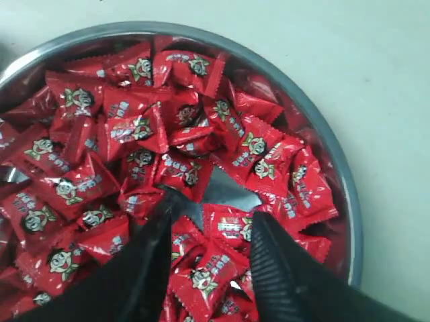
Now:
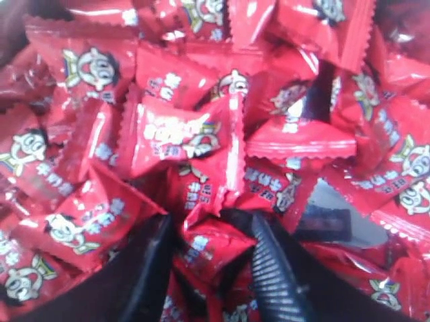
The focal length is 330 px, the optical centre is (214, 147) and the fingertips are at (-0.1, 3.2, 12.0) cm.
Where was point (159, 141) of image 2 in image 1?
[119, 135]
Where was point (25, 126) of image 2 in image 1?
[40, 135]
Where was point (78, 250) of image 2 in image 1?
[69, 201]
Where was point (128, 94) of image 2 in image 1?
[99, 113]
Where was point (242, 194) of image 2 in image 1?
[165, 175]
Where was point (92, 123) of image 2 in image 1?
[79, 127]
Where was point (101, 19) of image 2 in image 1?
[84, 73]
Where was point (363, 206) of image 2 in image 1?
[237, 178]
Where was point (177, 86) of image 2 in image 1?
[126, 108]
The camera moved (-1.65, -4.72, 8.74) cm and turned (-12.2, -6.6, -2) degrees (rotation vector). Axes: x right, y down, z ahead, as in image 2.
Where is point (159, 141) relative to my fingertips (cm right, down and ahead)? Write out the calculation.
In image 1: (119, 135)
Lens distortion: small
With the camera's turn undone = (119, 135) rotated by (12.2, 6.6, 2) degrees = (159, 61)
Parallax in y = 61 - 141 = -80 px
Pixels from centre = 61 - 147 = -86 px
Depth = (focal length × move down - pixels from centre × move ahead) / parallax = (330 × (-4.72) - (-86) × 8.74) / (-80) = (-1557.6 - (-751.64)) / (-80) = -805.96 / (-80) = 10.1 cm
Right of the camera = (x - centre x) × depth / focal length = (159 - 214) × 10.1 / 330 = -1.7 cm
Down from the camera = (y - centre y) × depth / focal length = (141 - 147) × 10.1 / 330 = -0.2 cm
Offset = (right, down, depth) - fingertips = (-1.7, -0.2, 10.1) - (-0.1, 3.2, 12.0) = (-1.6, -3.4, -1.9) cm
Between the fingers? no
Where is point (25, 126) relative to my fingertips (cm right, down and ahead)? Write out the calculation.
In image 1: (40, 135)
Lens distortion: small
With the camera's turn undone = (40, 135) rotated by (12.2, 6.6, 2) degrees = (83, 60)
Parallax in y = 60 - 126 = -66 px
Pixels from centre = 60 - 147 = -87 px
Depth = (focal length × move down - pixels from centre × move ahead) / parallax = (330 × (-4.72) - (-87) × 8.74) / (-66) = (-1557.6 - (-760.38)) / (-66) = -797.22 / (-66) = 12.1 cm
Right of the camera = (x - centre x) × depth / focal length = (25 - 214) × 12.1 / 330 = -6.9 cm
Down from the camera = (y - centre y) × depth / focal length = (126 - 147) × 12.1 / 330 = -0.8 cm
Offset = (right, down, depth) - fingertips = (-6.9, -0.8, 12.1) - (-0.1, 3.2, 12.0) = (-6.8, -4.0, 0.1) cm
Between the fingers? no
